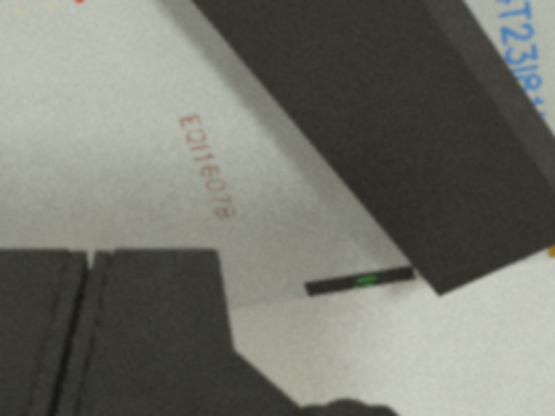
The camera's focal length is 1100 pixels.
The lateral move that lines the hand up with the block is 27 millimeters to the right.
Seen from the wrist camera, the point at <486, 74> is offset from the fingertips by 45 millimeters to the right.
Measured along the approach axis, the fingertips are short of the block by 54 millimeters.
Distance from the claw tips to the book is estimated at 85 millimeters.
